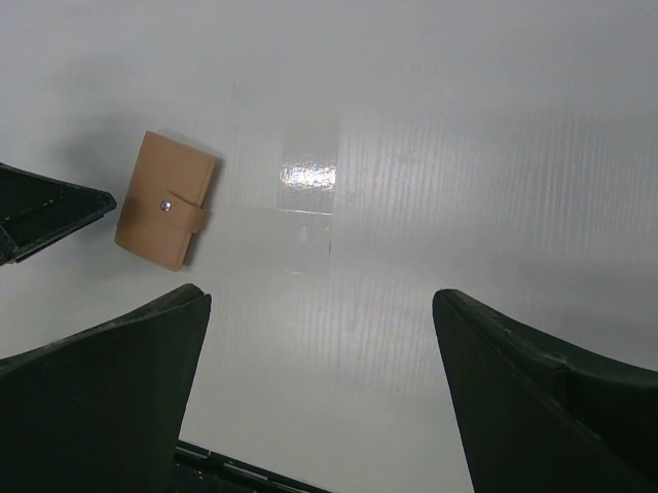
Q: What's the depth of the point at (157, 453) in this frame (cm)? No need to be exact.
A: 11 cm, roughly.
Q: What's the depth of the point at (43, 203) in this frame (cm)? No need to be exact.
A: 28 cm, roughly.
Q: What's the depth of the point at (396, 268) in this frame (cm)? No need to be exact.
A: 30 cm, roughly.
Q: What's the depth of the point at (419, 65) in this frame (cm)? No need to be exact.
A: 29 cm, roughly.
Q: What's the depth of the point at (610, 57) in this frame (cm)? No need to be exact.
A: 25 cm, roughly.
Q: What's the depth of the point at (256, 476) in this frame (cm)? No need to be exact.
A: 34 cm, roughly.
